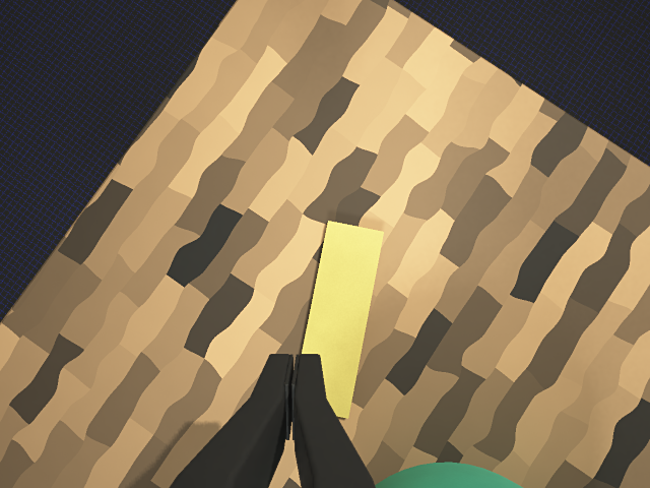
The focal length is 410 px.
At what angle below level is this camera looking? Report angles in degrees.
approx. 86 degrees
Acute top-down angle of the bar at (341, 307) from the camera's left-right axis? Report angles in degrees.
approx. 79 degrees
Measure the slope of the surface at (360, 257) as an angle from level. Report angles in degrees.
approx. 0 degrees
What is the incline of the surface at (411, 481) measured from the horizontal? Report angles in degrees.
approx. 78 degrees
